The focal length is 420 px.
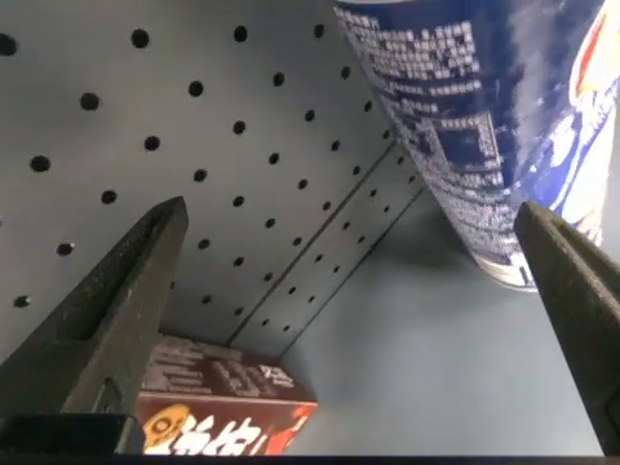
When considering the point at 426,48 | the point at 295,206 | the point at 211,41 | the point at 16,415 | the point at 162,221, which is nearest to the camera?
the point at 16,415

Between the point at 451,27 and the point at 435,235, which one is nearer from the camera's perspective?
the point at 451,27

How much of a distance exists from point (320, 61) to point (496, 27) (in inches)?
4.23

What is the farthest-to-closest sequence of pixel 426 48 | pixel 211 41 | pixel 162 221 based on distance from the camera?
pixel 211 41
pixel 162 221
pixel 426 48

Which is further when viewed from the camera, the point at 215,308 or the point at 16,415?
the point at 215,308

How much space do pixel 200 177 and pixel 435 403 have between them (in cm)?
16.4

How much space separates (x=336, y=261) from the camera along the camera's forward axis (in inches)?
10.26

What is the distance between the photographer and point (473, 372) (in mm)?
217

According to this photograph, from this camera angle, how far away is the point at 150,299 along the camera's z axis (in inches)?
3.92

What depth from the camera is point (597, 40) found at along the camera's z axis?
94mm

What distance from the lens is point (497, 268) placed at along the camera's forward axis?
7.61 inches

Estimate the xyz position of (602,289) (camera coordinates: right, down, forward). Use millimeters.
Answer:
(60, 12, 85)

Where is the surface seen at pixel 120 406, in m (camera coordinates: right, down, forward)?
(-0.038, 0.035, 0.084)

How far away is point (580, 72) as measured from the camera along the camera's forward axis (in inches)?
3.90

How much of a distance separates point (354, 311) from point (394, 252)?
45 millimetres

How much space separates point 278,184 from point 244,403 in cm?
10.3

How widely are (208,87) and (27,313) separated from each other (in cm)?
11.1

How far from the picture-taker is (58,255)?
0.519 feet

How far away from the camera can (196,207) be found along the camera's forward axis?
182mm

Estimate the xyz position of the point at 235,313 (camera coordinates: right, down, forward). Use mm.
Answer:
(-42, 45, 239)

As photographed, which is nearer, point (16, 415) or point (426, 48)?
point (16, 415)

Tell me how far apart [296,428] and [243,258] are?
0.348 feet

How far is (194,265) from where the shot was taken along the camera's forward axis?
7.85 inches
